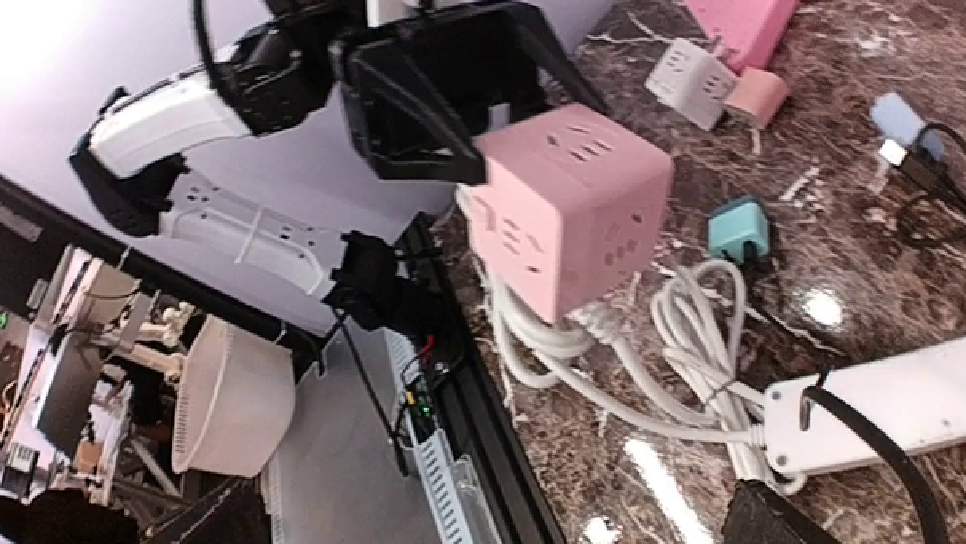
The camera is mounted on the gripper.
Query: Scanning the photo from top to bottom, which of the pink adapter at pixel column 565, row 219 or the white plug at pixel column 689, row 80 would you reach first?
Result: The white plug.
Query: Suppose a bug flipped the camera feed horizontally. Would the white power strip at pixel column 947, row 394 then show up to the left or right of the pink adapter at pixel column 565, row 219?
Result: Left.
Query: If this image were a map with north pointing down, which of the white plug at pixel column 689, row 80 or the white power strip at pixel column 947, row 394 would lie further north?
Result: The white power strip.
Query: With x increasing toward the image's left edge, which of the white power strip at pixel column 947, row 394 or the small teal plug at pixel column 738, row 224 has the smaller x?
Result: The white power strip.
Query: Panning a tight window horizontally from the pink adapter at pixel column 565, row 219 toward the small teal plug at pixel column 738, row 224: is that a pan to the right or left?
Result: Right.
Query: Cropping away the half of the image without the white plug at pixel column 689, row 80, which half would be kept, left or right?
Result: Right.
